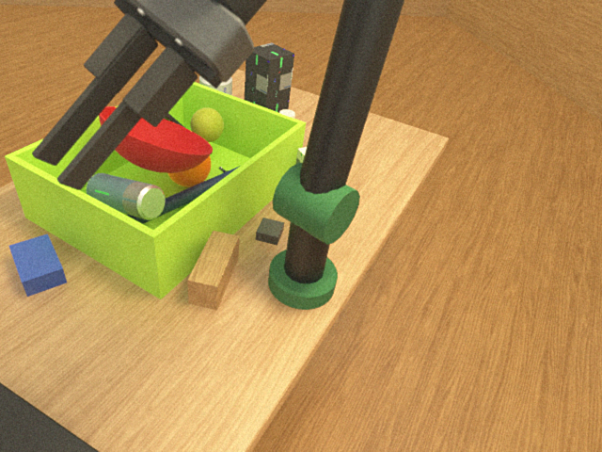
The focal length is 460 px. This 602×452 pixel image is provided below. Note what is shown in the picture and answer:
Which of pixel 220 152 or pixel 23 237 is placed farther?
pixel 220 152

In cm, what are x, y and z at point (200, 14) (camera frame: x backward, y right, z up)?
(-25.9, -5.7, 12.0)

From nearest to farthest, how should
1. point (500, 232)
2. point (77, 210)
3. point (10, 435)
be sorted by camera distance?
point (10, 435)
point (77, 210)
point (500, 232)

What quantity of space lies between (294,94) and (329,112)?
74.5cm

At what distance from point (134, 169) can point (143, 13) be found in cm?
65.0

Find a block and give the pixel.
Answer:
(269, 231)

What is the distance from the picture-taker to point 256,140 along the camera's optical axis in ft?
3.03

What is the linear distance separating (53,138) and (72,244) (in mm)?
485

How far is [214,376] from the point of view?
57.1 centimetres

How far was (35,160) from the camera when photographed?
27.71 inches

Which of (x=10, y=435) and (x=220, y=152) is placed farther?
(x=220, y=152)

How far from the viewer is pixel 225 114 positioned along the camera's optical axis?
0.93 m

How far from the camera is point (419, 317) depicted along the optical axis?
151.5cm

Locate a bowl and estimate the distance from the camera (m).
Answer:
[165,138], 0.803 m

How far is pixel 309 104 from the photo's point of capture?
3.911 feet

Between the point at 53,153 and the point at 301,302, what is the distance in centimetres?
43.5

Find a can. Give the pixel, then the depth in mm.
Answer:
(127,195), 665 mm

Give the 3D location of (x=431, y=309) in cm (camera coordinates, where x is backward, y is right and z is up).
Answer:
(-155.0, 42.7, -27.5)

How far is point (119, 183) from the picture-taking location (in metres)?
0.69

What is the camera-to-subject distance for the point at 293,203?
1.899ft
